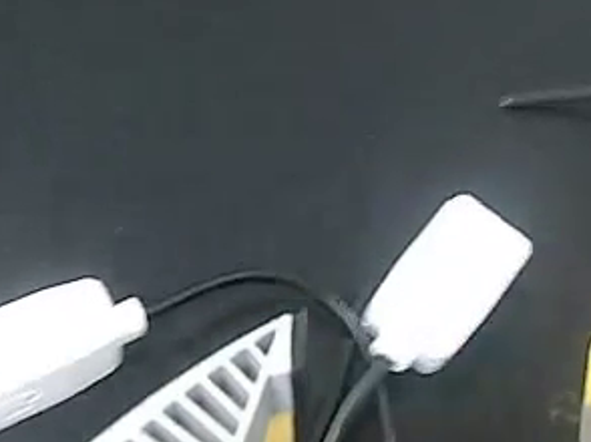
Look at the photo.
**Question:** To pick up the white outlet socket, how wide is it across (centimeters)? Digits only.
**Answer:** 3.2

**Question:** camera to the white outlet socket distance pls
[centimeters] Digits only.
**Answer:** 27.3

